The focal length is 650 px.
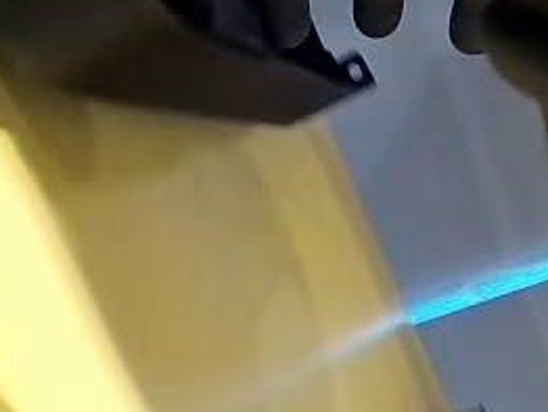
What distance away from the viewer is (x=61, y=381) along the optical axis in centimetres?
13.5

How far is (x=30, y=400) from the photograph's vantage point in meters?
0.127

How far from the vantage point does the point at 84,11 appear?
0.138m

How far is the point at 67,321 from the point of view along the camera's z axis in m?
0.142

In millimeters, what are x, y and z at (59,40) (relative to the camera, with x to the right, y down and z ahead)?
(-46, -36, 143)

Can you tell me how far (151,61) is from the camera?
159mm

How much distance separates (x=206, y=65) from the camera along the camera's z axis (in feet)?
0.585

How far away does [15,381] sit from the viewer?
125 mm

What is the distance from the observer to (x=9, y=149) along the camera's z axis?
5.64 inches

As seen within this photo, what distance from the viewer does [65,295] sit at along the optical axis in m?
0.144
